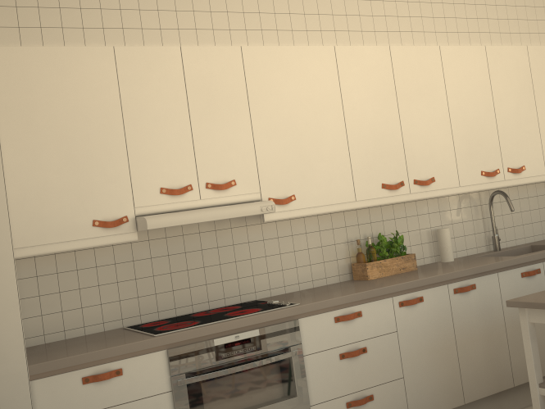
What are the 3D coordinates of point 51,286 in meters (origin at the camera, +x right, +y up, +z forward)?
(-1.09, -0.40, 3.72)

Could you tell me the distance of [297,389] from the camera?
365 cm

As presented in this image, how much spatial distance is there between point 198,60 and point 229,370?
1.58 m

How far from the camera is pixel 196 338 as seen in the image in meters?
3.46

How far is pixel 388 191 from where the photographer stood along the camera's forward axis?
429cm

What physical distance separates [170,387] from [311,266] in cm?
132

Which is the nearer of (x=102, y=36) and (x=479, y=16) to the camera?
(x=102, y=36)

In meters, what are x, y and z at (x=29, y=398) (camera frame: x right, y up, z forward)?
(-0.98, -0.78, 3.06)

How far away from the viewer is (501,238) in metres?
5.12

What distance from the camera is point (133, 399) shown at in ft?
10.8

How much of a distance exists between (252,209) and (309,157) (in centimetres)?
55

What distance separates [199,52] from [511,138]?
2250 millimetres

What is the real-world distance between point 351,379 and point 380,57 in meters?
1.89

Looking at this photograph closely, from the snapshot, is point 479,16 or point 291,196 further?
point 479,16

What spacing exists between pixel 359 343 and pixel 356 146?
1.13m

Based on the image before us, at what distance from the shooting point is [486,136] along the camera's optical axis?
15.4ft

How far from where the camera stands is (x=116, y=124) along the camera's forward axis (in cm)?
358

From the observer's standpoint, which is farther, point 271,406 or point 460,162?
point 460,162

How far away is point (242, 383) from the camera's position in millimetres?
3525

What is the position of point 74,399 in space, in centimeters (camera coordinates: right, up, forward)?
(-83, -82, 319)

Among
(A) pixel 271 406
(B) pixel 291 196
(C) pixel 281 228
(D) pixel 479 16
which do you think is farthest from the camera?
(D) pixel 479 16

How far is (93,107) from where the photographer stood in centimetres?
353

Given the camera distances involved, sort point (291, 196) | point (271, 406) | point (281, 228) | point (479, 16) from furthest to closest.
point (479, 16)
point (281, 228)
point (291, 196)
point (271, 406)
